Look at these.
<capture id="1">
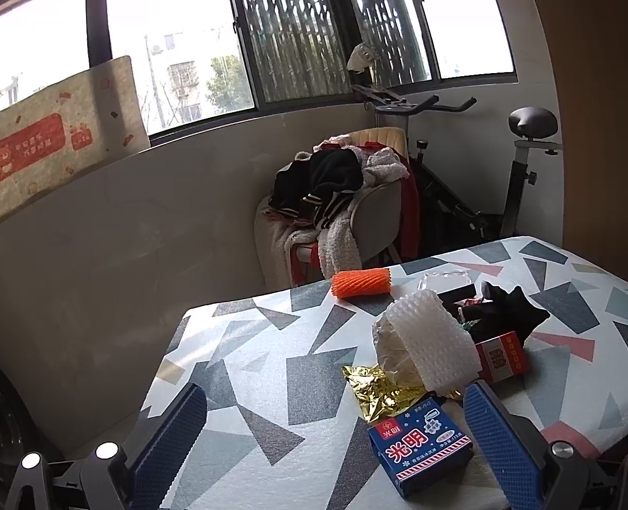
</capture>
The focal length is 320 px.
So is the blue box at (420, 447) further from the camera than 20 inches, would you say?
nope

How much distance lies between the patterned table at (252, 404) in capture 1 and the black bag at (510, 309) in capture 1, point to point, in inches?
15.7

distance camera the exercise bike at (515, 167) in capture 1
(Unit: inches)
39.7

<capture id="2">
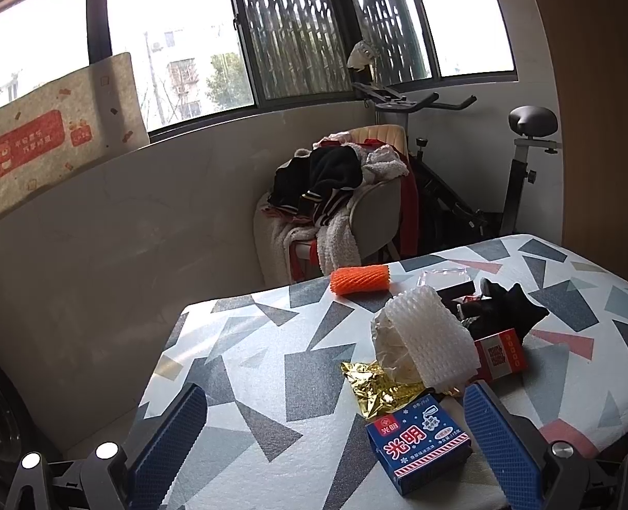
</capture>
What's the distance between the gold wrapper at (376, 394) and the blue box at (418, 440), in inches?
3.8

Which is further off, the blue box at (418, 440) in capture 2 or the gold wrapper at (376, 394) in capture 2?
gold wrapper

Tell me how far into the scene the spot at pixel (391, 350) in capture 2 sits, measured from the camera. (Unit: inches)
14.4

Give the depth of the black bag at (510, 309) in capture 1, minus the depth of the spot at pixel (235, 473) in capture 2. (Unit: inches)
3.2

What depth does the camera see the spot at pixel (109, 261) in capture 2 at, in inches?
41.5

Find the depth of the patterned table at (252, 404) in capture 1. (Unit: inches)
16.5

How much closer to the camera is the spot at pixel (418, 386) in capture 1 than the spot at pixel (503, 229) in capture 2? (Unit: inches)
30.9

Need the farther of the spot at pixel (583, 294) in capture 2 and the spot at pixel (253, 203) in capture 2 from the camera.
spot at pixel (253, 203) in capture 2

